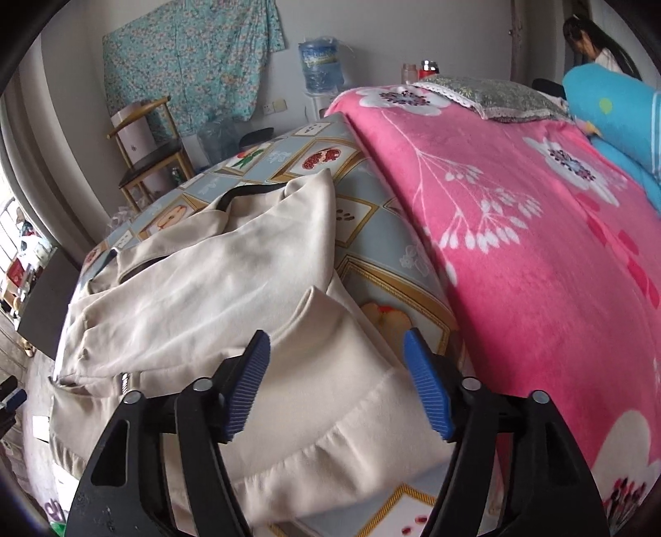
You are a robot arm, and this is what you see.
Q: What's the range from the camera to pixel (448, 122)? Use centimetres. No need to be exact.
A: about 39 cm
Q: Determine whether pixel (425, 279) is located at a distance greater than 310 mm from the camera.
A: nope
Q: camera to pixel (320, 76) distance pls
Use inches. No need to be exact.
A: about 46 in
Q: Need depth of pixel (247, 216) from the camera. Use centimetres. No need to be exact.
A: about 30 cm
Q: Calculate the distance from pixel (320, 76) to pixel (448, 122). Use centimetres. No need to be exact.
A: about 120 cm
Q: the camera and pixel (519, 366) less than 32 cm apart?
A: yep
